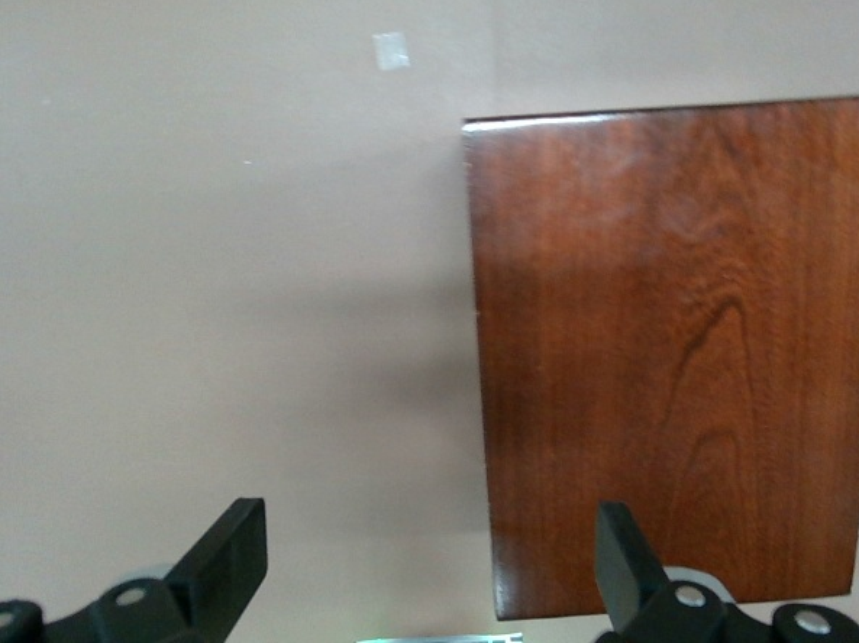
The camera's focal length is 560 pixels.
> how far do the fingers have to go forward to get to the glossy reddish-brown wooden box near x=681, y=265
Approximately 18.2 centimeters.
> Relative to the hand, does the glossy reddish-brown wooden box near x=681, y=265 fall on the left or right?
Pretty sure it's right.
